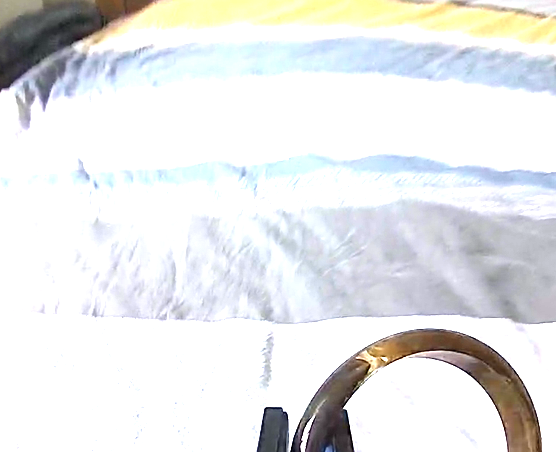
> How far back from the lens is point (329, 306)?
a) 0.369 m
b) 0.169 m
a
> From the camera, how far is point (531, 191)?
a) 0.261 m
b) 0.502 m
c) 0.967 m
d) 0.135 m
b
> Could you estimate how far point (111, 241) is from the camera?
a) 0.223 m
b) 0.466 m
b
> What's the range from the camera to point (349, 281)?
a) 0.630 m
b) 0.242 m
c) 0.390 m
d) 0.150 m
c
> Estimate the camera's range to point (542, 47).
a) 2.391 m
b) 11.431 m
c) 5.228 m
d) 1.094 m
d
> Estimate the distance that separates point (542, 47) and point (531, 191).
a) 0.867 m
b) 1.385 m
a
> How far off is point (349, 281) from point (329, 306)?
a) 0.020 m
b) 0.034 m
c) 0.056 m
b
